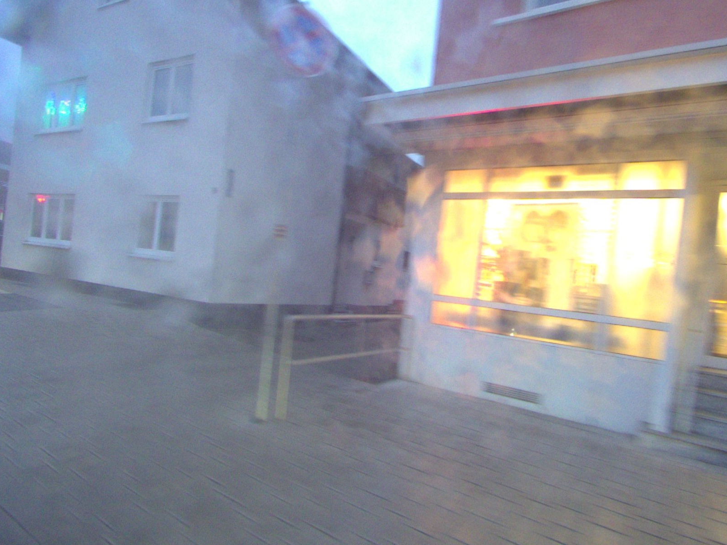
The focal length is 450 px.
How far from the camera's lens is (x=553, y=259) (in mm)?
5281

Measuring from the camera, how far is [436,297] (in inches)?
239

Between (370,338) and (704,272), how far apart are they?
23.6ft

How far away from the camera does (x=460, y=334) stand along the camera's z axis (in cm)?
581

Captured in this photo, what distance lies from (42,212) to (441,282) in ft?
38.2

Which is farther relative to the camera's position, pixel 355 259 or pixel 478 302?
pixel 355 259

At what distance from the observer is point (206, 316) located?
8606 mm

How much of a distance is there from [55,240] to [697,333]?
1342cm

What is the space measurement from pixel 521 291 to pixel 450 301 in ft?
3.06

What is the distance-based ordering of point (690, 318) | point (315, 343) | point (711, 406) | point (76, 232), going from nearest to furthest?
point (711, 406) < point (690, 318) < point (315, 343) < point (76, 232)

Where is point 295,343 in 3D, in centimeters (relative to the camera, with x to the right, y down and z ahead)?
(-135, 137, 896)

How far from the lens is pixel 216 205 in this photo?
8667 millimetres

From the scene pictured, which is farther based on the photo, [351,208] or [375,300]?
[375,300]

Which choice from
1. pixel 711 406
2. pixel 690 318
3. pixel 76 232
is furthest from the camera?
pixel 76 232

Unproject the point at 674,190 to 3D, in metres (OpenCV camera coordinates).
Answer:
(3.26, -0.83, 4.59)

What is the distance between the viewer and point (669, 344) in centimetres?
426

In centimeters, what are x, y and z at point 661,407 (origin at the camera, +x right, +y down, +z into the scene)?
(293, 127, 425)

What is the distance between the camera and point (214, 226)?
8674 mm

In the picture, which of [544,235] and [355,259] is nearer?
[544,235]

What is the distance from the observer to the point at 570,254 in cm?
514

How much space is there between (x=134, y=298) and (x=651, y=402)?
9500mm

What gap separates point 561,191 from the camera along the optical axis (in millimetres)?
5214

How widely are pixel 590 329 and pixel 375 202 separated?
8979mm
